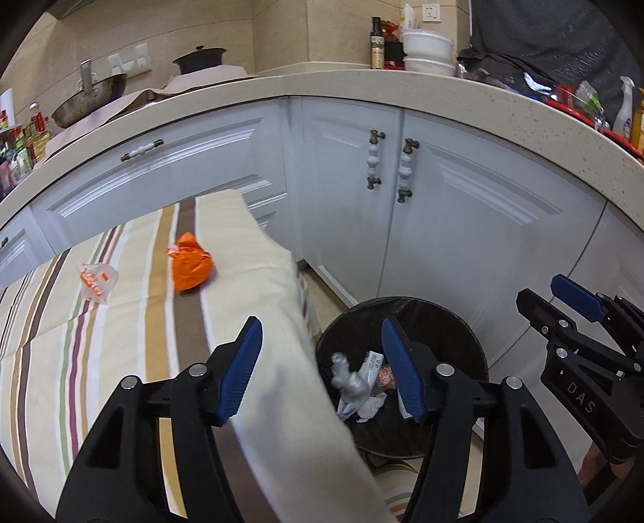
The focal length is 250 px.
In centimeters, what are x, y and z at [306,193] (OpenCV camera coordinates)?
(-5.2, -20.6, 74.6)

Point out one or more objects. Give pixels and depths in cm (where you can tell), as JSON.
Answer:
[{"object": "striped tablecloth", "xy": [120, 342], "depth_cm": 16.0}, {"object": "orange wrapper", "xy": [189, 267], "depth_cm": 19.0}, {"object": "round black trash bin", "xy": [434, 318], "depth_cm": 39.8}, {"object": "clear orange-printed packet", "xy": [96, 279]}]

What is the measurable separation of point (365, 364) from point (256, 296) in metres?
0.268

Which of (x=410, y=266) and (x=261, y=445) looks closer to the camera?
(x=261, y=445)

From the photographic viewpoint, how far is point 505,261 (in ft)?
0.987

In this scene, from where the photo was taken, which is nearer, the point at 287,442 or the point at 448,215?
the point at 287,442

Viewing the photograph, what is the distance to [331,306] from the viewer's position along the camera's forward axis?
0.923 metres

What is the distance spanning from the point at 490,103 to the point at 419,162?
0.577ft

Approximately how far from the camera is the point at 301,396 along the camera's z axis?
0.139 meters

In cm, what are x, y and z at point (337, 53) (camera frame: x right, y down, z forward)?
(4.9, -70.1, 62.4)

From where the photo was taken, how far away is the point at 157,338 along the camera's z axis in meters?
0.167

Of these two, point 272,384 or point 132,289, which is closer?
point 272,384

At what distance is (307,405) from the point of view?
135 millimetres

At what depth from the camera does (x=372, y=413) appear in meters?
0.350

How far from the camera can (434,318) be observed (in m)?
0.398

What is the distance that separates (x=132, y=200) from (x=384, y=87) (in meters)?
0.627

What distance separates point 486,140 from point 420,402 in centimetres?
33.4

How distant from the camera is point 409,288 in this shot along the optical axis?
0.526m
